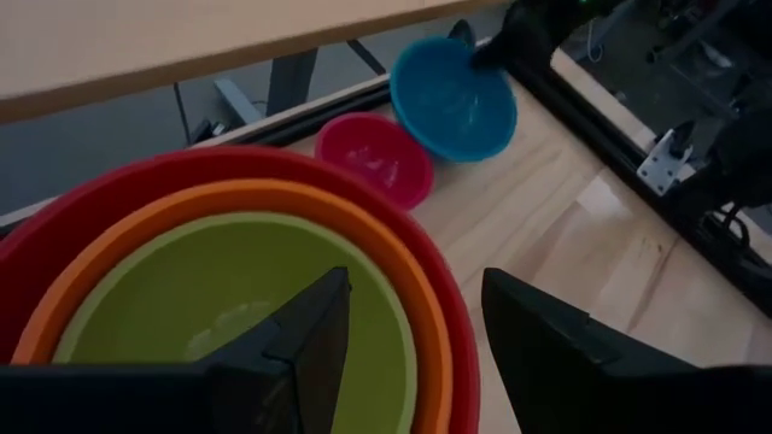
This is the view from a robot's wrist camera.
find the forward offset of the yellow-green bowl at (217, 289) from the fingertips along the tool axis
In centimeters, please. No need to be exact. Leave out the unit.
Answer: 14
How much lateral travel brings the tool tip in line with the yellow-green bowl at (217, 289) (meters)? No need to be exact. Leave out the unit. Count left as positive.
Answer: 0.13
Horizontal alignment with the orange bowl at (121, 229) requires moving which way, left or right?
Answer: left
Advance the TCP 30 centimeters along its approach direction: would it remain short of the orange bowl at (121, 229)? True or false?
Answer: False
